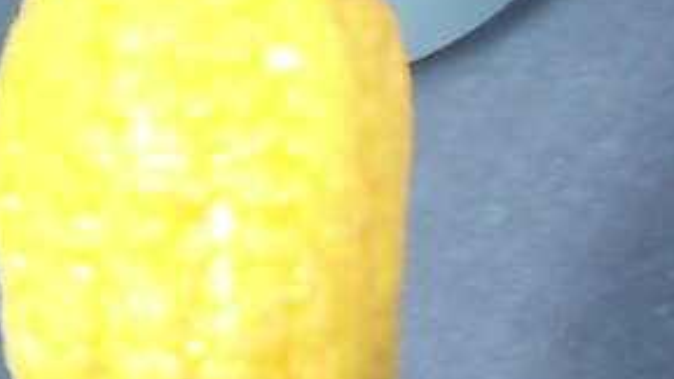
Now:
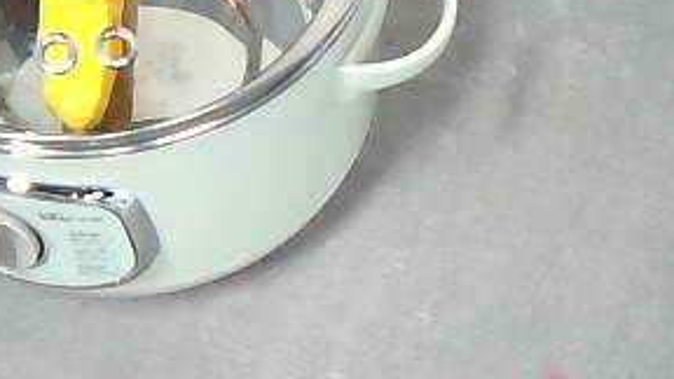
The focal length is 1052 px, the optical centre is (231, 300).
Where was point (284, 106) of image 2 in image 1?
out of view
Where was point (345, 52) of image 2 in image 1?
out of view
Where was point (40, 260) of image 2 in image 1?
hidden
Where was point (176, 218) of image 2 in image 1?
hidden
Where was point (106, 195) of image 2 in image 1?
out of view
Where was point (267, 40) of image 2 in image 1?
out of view
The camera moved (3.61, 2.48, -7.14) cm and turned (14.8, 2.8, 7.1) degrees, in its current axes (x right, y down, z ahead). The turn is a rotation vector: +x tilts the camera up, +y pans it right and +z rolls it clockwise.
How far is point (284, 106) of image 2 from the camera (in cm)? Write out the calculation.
Match in image 1: out of view, so can't triangulate
Depth ≈ 40.8 cm
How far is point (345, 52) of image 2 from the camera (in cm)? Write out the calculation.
Match in image 1: out of view, so can't triangulate
Depth ≈ 41.7 cm
